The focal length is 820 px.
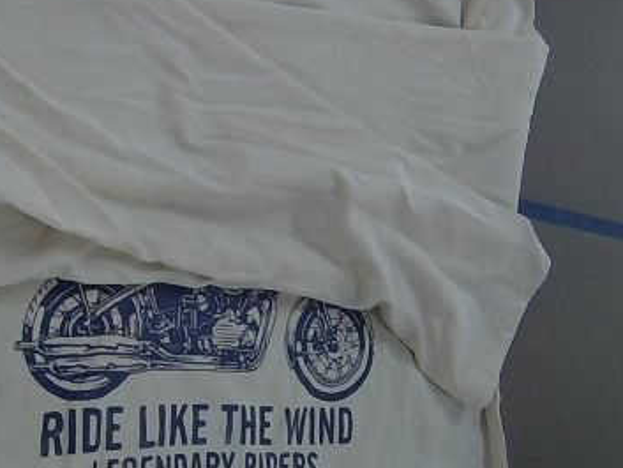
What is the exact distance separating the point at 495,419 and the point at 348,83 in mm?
193

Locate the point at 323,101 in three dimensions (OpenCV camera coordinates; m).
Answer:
(0.005, -0.063, 0.395)

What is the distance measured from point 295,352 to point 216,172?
0.091 m

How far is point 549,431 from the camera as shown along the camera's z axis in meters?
0.485

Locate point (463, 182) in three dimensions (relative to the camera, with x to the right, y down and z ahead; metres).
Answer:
(0.077, -0.026, 0.436)

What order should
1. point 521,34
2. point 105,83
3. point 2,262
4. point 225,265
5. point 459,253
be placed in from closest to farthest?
point 2,262 < point 105,83 < point 225,265 < point 459,253 < point 521,34

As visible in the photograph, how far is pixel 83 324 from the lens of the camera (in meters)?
0.311

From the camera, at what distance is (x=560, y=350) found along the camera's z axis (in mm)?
498

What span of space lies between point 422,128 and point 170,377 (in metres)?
0.189

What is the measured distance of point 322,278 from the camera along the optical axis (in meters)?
0.380

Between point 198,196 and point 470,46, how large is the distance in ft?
0.617

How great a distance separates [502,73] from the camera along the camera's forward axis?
46.0cm

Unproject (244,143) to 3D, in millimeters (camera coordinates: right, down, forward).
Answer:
(-30, -40, 361)

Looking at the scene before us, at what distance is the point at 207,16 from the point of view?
0.358m

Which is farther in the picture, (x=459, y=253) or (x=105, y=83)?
(x=459, y=253)

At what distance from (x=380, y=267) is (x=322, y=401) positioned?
0.226ft

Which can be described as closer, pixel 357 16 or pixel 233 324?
pixel 233 324

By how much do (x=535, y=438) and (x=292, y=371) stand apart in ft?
0.584

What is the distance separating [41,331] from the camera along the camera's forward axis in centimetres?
30.0

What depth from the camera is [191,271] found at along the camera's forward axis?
34.0 cm

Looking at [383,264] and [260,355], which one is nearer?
[260,355]

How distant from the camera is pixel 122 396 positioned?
0.318 meters

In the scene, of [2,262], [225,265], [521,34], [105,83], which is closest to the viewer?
[2,262]
